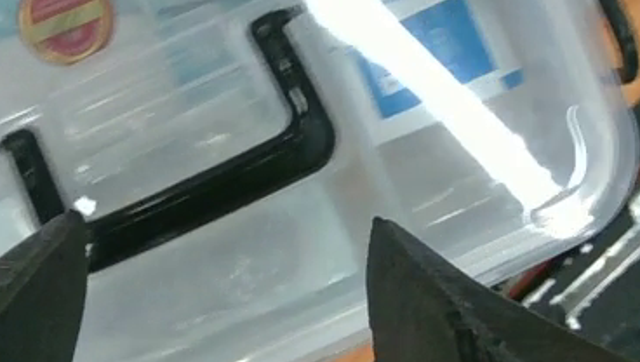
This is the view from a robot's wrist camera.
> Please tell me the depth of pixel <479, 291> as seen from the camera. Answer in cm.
11.1 cm
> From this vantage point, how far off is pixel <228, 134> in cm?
18.7 cm
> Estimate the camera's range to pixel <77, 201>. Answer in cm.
18.1 cm
